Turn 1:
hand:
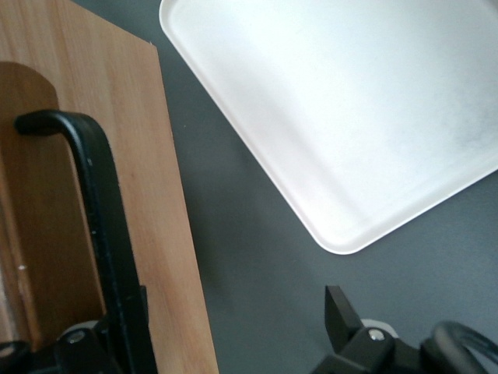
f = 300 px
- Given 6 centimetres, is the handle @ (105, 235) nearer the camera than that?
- No.
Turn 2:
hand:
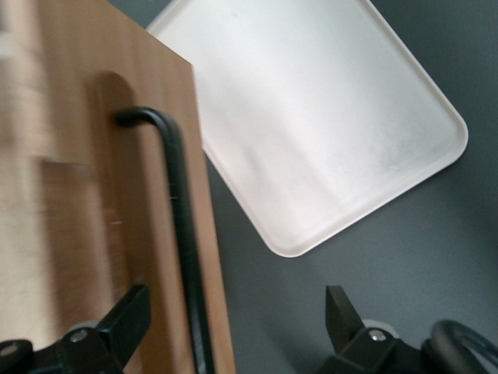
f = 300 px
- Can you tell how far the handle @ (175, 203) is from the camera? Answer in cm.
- It's roughly 16.6 centimetres from the lens.
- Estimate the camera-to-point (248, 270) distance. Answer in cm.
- Maybe 41.3 centimetres.
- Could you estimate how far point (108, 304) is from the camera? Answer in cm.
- Depth: 14.8 centimetres.
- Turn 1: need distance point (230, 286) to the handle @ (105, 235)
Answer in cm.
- The distance is about 30.9 centimetres.
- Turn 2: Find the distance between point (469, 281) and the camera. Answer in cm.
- I'd say 33.3 centimetres.
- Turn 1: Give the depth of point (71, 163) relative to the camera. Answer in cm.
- Somewhere near 14.5 centimetres.
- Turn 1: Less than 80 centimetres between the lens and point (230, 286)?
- Yes.
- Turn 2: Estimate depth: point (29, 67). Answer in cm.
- It's 12.6 centimetres away.
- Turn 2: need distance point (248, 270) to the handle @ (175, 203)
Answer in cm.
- Around 27.1 centimetres.
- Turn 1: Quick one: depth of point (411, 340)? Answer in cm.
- I'd estimate 32.5 centimetres.
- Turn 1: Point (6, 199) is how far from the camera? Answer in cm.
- 11.5 centimetres or so.
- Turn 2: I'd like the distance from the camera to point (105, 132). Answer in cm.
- About 16.0 centimetres from the camera.
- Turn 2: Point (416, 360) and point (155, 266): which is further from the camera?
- Point (155, 266) is farther.
